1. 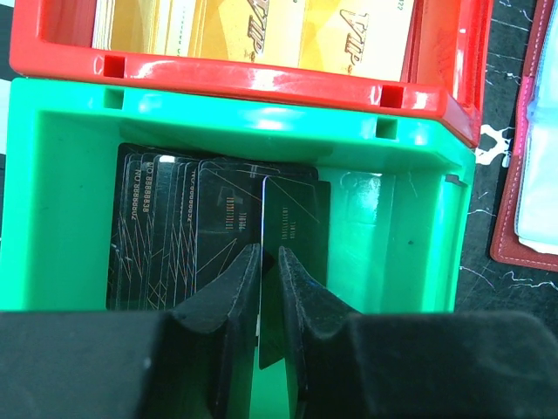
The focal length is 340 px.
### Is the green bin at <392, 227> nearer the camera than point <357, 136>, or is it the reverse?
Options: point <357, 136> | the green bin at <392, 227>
point <357, 136>

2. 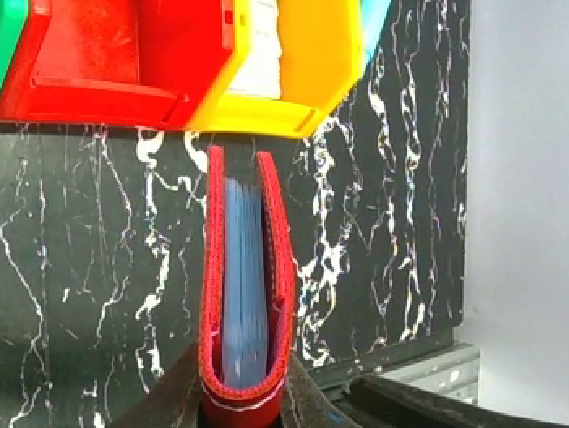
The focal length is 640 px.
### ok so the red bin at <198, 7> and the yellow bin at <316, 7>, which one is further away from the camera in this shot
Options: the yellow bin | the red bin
the yellow bin

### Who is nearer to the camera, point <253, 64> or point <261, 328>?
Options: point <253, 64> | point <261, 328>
point <261, 328>

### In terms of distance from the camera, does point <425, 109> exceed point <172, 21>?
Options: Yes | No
Yes

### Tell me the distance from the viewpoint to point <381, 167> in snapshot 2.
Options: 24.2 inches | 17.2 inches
24.2 inches

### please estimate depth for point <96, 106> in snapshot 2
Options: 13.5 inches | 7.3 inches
13.5 inches

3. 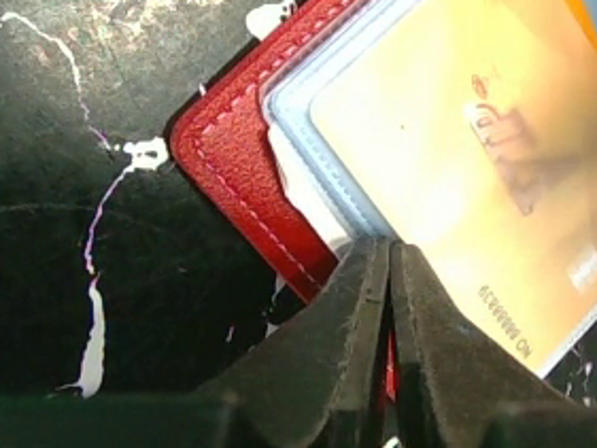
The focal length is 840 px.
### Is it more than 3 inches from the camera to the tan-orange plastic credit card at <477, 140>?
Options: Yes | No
Yes

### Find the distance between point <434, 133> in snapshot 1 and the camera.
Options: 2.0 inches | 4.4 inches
4.4 inches

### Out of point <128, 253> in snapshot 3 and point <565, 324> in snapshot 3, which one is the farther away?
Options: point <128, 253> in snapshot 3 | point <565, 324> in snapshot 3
point <565, 324> in snapshot 3

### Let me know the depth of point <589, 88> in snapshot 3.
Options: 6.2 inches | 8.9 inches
6.2 inches

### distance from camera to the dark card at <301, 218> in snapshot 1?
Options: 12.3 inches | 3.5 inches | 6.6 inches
6.6 inches

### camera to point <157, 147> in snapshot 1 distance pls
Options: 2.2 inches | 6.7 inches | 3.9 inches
6.7 inches

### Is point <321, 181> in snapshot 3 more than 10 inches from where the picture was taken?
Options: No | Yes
No

